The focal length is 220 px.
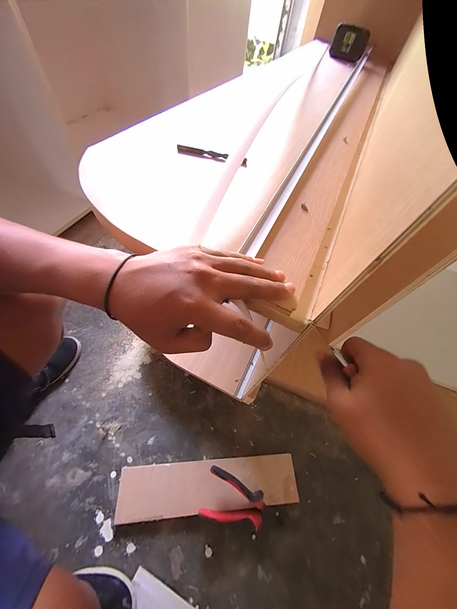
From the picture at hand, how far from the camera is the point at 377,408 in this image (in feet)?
0.513

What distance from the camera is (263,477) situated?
527 millimetres

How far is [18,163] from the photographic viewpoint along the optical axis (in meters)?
0.985

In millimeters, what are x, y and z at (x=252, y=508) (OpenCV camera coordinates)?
(53, 445, 486)

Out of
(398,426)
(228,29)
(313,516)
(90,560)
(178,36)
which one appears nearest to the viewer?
(398,426)

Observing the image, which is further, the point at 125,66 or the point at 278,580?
the point at 125,66

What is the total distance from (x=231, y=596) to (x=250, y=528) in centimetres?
10.2

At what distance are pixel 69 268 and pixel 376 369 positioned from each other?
25.6 cm

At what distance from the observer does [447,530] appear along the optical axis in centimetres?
11.4

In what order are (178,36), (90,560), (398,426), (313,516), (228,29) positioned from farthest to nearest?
(228,29), (178,36), (313,516), (90,560), (398,426)

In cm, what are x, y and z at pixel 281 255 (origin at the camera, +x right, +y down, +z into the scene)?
(5.7, -5.3, 24.4)

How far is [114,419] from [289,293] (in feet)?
1.915

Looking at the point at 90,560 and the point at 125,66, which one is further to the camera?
the point at 125,66

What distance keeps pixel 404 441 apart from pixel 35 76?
1200mm

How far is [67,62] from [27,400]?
1.129m

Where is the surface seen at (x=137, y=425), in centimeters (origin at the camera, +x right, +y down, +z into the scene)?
(-23.0, 30.6, 56.5)

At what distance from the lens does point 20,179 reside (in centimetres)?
105.0

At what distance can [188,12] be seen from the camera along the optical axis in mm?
976

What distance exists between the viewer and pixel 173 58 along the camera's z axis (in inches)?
43.17

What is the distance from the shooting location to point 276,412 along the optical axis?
616 mm

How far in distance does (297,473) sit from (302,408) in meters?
0.153

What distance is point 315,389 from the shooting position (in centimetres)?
59.9

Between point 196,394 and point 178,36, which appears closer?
point 196,394
